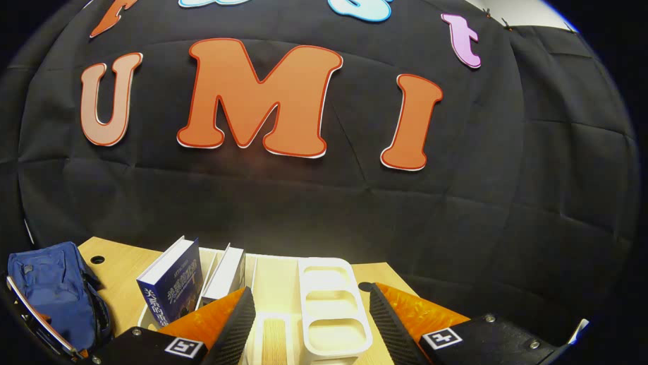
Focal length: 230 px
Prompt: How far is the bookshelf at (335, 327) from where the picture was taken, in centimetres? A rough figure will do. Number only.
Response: 27

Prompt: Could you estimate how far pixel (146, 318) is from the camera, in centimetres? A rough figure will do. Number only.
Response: 17

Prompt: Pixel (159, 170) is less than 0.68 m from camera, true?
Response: yes

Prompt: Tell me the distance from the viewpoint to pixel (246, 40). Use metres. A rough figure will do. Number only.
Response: 0.42

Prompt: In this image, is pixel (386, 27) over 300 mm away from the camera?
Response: yes

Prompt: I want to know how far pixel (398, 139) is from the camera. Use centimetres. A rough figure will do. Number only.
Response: 56

